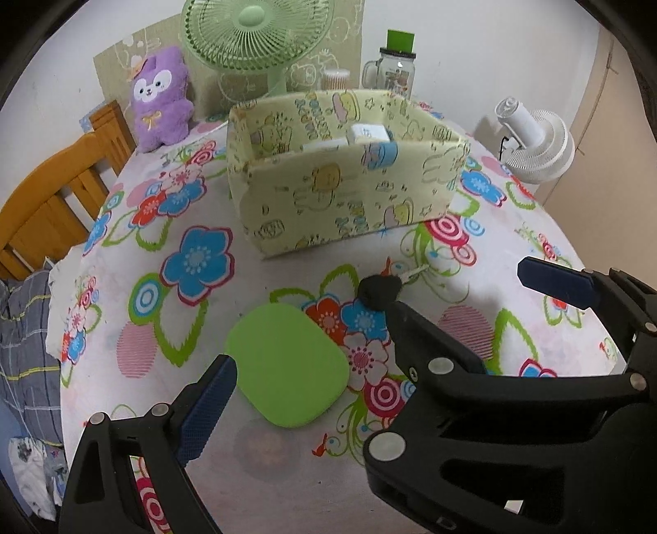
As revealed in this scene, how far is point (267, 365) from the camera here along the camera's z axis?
6.65 inches

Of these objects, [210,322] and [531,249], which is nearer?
[210,322]

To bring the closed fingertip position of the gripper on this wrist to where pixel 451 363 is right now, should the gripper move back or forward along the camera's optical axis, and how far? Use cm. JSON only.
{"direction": "back", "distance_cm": 7.0}

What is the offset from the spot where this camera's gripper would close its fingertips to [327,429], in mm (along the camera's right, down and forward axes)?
(-3, 63, 23)

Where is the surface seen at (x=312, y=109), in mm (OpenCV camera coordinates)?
(-22, -204, 237)

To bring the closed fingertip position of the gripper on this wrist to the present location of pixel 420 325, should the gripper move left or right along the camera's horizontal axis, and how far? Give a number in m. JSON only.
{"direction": "right", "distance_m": 0.031}

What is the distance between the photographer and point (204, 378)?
87 millimetres

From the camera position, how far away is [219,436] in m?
0.147

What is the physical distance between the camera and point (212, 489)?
0.407 ft

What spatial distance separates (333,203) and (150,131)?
0.443m

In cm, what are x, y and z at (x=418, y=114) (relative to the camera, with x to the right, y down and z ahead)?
(9.2, -18.3, 21.0)

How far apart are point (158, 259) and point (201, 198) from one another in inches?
3.76

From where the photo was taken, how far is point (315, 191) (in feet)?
0.548

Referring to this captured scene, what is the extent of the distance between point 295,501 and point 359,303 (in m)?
0.161

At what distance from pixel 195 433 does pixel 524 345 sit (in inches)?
10.01

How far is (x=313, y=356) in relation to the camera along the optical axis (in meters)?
0.173

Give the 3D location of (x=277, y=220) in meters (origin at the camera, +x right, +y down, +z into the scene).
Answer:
(-0.040, -0.050, 0.181)

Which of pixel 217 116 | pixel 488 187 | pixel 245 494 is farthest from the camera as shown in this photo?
pixel 217 116

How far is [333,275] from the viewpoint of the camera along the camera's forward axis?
21.4cm

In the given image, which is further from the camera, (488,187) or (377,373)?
(488,187)

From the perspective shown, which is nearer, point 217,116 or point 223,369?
point 223,369

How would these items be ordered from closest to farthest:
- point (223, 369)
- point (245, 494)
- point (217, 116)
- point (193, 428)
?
point (193, 428) → point (223, 369) → point (245, 494) → point (217, 116)

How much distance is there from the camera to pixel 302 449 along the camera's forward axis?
0.146 m

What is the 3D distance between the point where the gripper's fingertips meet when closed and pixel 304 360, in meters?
0.048

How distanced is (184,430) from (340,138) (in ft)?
1.058

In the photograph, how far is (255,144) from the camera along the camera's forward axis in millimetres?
252

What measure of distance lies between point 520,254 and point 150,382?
40.0cm
